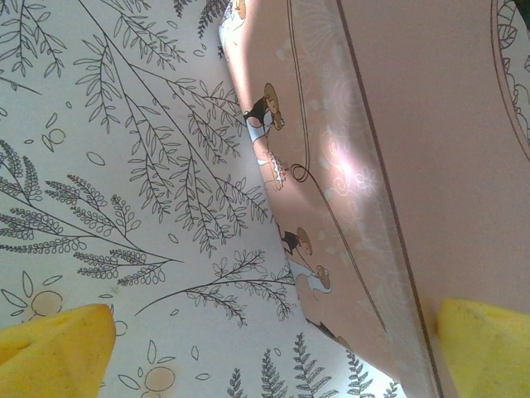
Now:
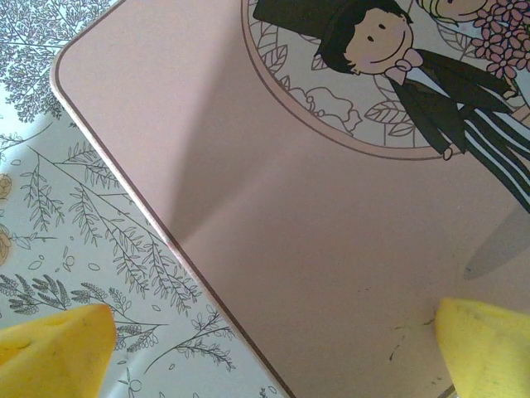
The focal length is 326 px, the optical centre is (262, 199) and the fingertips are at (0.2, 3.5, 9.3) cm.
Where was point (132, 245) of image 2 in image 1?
[162, 151]
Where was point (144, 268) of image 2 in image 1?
[171, 185]
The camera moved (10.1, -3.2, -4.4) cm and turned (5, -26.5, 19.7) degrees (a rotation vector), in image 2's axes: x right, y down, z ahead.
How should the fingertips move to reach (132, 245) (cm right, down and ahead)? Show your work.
In image 1: (162, 151)
Lens distortion: small
Without the rotation = (162, 151) rotated by (-5, 26.5, -19.7) degrees = (309, 190)
Shift in x = 309 − 132 = 177 px
Pixels from centre = 309 − 262 = 47 px
Depth = (focal length × move right − pixels from centre × move ahead) ÷ shift = (326 × 10.1 − 47 × (-4.4)) ÷ 177 = (3292.6 − (-206.8)) ÷ 177 = 3499.4 ÷ 177 = 19.8 cm
Right of the camera = (x − centre x) × depth ÷ focal length = (132 − 262) × 19.8 ÷ 326 = -7.9 cm
Down from the camera = (y − centre y) × depth ÷ focal length = (245 − 199) × 19.8 ÷ 326 = 2.8 cm
Offset = (right, down, depth) − fingertips = (-7.9, 2.8, 19.8) − (0.2, 3.5, 9.3) = (-8.1, -0.7, 10.5) cm
Would closing now pinch that exact spot? no
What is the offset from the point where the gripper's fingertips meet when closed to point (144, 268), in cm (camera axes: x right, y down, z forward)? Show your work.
In image 1: (171, 185)
Lens distortion: small
Without the rotation = (171, 185) rotated by (-5, 26.5, -19.7) degrees = (327, 219)
Shift in x = 327 − 144 = 183 px
Pixels from centre = 327 − 262 = 65 px
Depth = (focal length × move right − pixels from centre × move ahead) ÷ shift = (326 × 10.1 − 65 × (-4.4)) ÷ 183 = (3292.6 − (-286)) ÷ 183 = 3578.6 ÷ 183 = 19.6 cm
Right of the camera = (x − centre x) × depth ÷ focal length = (144 − 262) × 19.6 ÷ 326 = -7.1 cm
Down from the camera = (y − centre y) × depth ÷ focal length = (268 − 199) × 19.6 ÷ 326 = 4.1 cm
Offset = (right, down, depth) − fingertips = (-7.1, 4.1, 19.6) − (0.2, 3.5, 9.3) = (-7.3, 0.6, 10.3) cm
Would closing now pinch that exact spot? no
